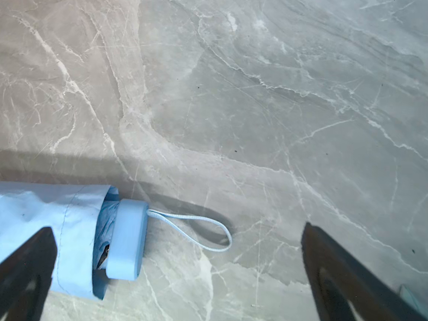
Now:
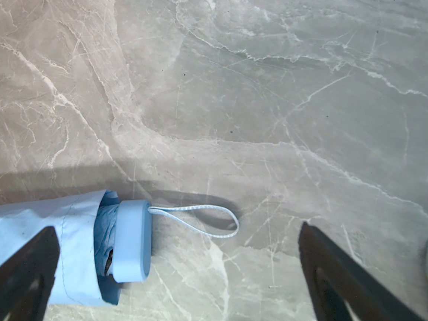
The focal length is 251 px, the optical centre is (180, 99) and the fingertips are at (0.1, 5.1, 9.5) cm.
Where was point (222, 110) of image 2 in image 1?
[229, 129]
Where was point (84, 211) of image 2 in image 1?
[88, 203]
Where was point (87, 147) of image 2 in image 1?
[92, 139]
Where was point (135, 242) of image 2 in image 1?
[132, 241]
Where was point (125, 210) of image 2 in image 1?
[125, 208]
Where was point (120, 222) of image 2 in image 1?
[119, 220]
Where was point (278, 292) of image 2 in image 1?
[259, 312]
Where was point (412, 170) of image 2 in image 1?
[396, 218]
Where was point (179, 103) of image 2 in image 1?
[189, 114]
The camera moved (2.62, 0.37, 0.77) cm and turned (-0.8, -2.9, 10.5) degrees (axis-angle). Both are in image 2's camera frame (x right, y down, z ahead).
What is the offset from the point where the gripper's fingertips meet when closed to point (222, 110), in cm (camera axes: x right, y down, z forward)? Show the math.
Match in image 1: (229, 129)
Lens distortion: small
Corrected for the turn = (229, 129) rotated by (0.8, 2.9, -10.5) degrees = (247, 115)
Shift in x = 247 - 222 = 25 px
Pixels from centre = 247 - 180 = 67 px
Depth = (focal length · move right - pixels from centre · move ahead) / shift = (251 · 2.62 - 67 · 0.77) / 25 = (657.62 - 51.59) / 25 = 606.03 / 25 = 24.2 cm
Right of the camera = (x - centre x) · depth / focal length = (222 - 180) · 24.2 / 251 = 4.0 cm
Down from the camera = (y - centre y) · depth / focal length = (110 - 99) · 24.2 / 251 = 1.1 cm
Offset = (right, down, depth) - fingertips = (4.0, 1.1, 24.2) - (0.1, 5.1, 9.5) = (3.9, -4.0, 14.7) cm
Between the fingers? no
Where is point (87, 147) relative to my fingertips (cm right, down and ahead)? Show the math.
Match in image 1: (92, 139)
Lens distortion: small
Corrected for the turn = (92, 139) rotated by (0.8, 2.9, -10.5) degrees = (114, 149)
Shift in x = 114 - 87 = 27 px
Pixels from centre = 114 - 180 = -66 px
Depth = (focal length · move right - pixels from centre · move ahead) / shift = (251 · 2.62 - (-66) · 0.77) / 27 = (657.62 - (-50.82)) / 27 = 708.44 / 27 = 26.2 cm
Right of the camera ≈ -9.8 cm
Down from the camera ≈ 4.7 cm
Offset = (right, down, depth) - fingertips = (-9.8, 4.7, 26.2) - (0.1, 5.1, 9.5) = (-9.9, -0.4, 16.7) cm
Between the fingers? no
